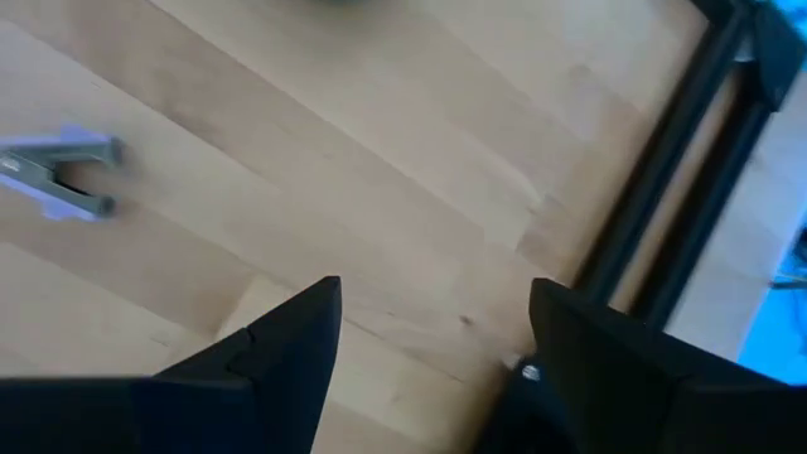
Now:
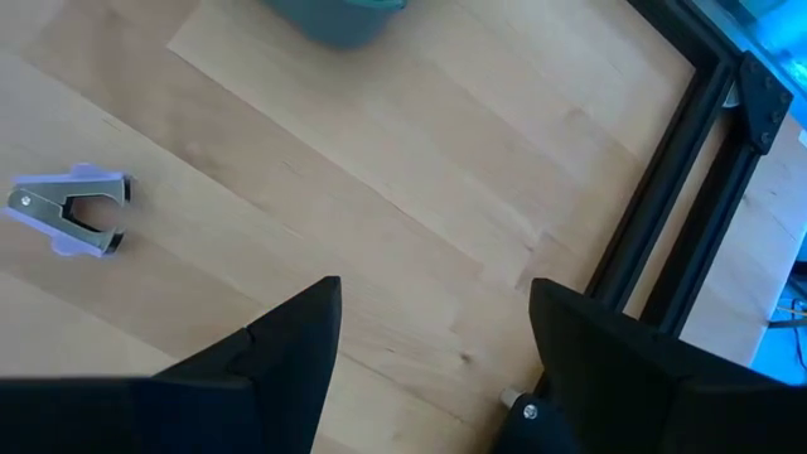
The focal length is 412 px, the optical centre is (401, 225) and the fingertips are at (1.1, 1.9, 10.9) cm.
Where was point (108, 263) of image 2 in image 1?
[100, 227]
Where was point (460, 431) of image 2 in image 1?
[461, 392]
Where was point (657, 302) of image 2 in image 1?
[662, 263]
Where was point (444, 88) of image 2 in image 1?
[445, 46]
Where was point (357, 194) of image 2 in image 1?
[355, 157]
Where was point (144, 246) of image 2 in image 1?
[136, 210]
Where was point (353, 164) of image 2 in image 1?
[350, 126]
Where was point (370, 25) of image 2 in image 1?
out of view
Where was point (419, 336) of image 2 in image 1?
[419, 299]
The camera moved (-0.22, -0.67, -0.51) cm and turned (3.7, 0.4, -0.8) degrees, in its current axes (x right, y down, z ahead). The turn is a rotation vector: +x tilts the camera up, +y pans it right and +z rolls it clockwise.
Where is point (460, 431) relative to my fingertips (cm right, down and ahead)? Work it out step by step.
In image 1: (461, 392)
Lens distortion: small
With the camera's turn undone = (461, 392) rotated by (-3.7, -0.4, 0.8) degrees = (457, 425)
Disparity in y = 425 - 431 = -6 px, too small to triangulate
Estimated depth ≈ 27.0 cm
Right of the camera ≈ 4.0 cm
Down from the camera ≈ 13.6 cm
Offset = (right, down, depth) - fingertips = (4.0, 13.6, 27.0) - (1.1, 1.9, 10.9) = (2.9, 11.7, 16.1) cm
Between the fingers? no
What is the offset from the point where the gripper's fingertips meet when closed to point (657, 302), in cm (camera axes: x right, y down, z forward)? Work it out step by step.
In image 1: (662, 263)
Lens distortion: small
With the camera's turn undone = (662, 263) rotated by (-3.7, -0.4, 0.8) degrees = (659, 293)
Disparity in y = 293 - 302 = -9 px, too small to triangulate
Estimated depth ≈ 30.4 cm
Right of the camera ≈ 19.1 cm
Down from the camera ≈ 5.7 cm
Offset = (right, down, depth) - fingertips = (19.1, 5.7, 30.4) - (1.1, 1.9, 10.9) = (18.0, 3.8, 19.5) cm
Between the fingers? no
